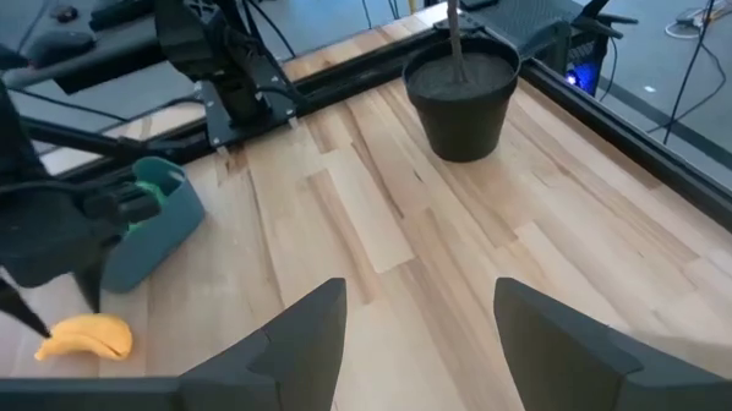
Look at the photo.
Seen from the camera, to align the gripper with the banana, should I move the banana right or left?

right

A card covers exactly one half of the image, right or left. Which half must it be if the banana is hidden?

left

